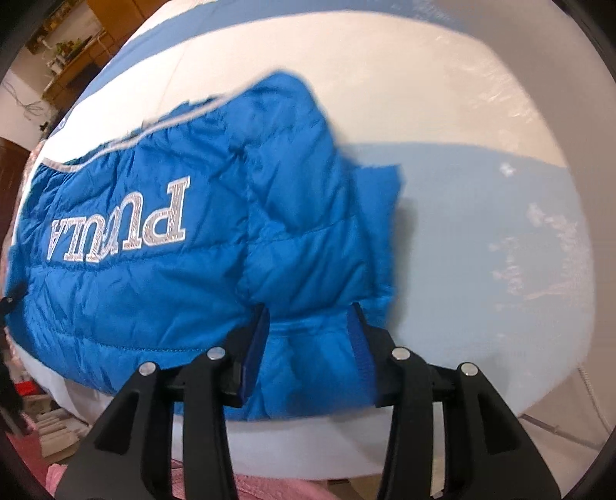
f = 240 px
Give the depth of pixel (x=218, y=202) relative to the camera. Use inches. about 6.1 in
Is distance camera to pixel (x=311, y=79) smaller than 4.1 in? no
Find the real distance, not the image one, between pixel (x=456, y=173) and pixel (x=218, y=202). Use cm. about 21.0 cm
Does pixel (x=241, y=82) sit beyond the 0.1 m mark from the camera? yes
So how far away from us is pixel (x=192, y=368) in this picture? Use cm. about 6.7 cm
